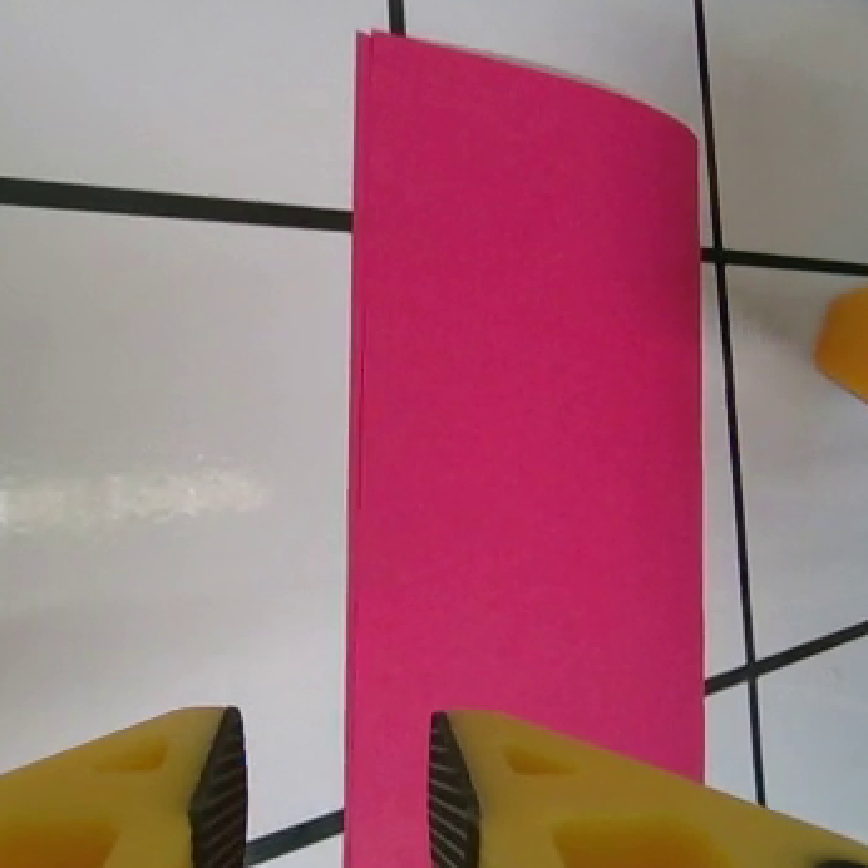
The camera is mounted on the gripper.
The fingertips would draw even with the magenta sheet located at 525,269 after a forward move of 12.0 centimetres.
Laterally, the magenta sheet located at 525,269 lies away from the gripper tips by 3.8 centimetres to the right.
